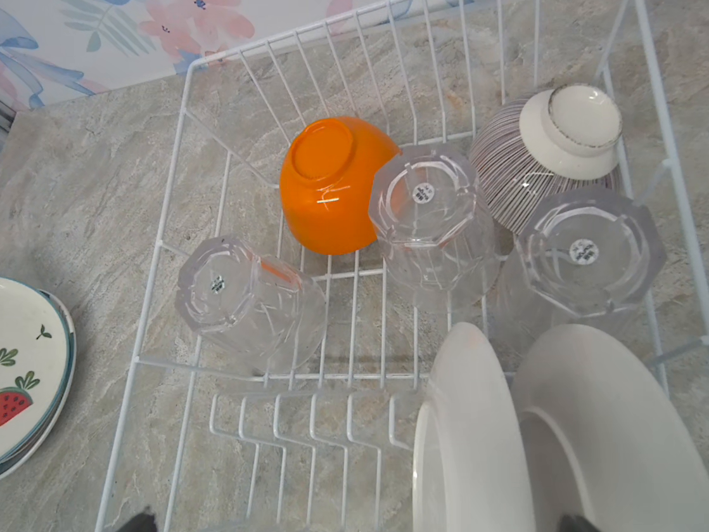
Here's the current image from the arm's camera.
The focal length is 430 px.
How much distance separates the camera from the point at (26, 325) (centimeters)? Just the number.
46.5

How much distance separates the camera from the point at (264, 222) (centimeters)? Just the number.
44.2

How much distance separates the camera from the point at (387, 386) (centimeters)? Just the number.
33.4

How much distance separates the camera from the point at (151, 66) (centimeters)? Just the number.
61.1

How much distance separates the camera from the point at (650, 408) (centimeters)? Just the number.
14.3

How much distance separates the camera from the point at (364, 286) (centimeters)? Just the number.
37.5

